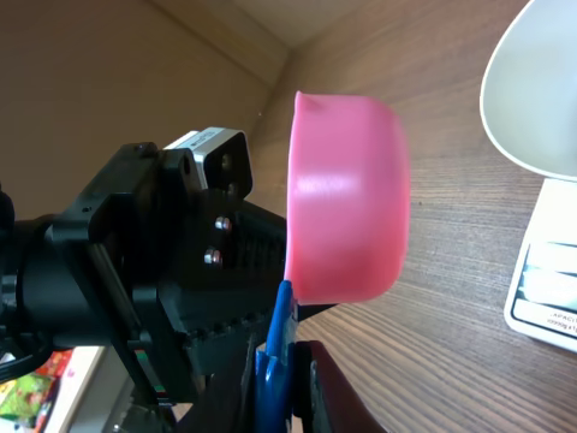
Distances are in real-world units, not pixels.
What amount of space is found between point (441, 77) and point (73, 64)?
0.671 metres

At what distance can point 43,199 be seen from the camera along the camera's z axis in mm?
728

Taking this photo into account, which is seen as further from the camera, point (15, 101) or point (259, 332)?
point (15, 101)

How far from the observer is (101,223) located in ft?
0.404

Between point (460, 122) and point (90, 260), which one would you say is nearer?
point (90, 260)

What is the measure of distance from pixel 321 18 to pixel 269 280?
0.779 meters

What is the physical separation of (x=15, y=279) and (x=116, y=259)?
49 mm

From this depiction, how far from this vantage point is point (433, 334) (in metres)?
0.321

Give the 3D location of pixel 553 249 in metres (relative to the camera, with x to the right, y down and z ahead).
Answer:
(0.170, 0.021, 0.252)

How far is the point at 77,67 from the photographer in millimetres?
740

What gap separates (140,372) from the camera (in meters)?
0.150

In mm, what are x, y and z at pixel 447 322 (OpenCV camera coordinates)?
(127, 85, 314)

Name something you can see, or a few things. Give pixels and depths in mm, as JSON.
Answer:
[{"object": "blue handle", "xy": [278, 343], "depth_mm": 80}]

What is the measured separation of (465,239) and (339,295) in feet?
0.820

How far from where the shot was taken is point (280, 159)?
2.353 ft

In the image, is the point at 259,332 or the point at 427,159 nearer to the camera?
the point at 259,332

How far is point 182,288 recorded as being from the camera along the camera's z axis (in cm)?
12.9

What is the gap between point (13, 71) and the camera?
69.2 centimetres
